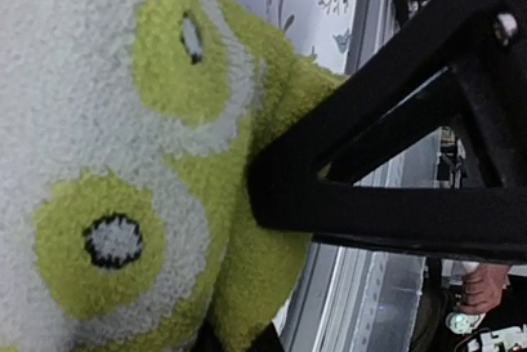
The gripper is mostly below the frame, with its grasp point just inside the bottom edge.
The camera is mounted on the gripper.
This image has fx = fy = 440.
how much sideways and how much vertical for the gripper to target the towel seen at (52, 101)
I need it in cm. 2.7 centimeters to the left, then 6.3 centimeters up
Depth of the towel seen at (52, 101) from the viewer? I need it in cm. 6.1 centimeters
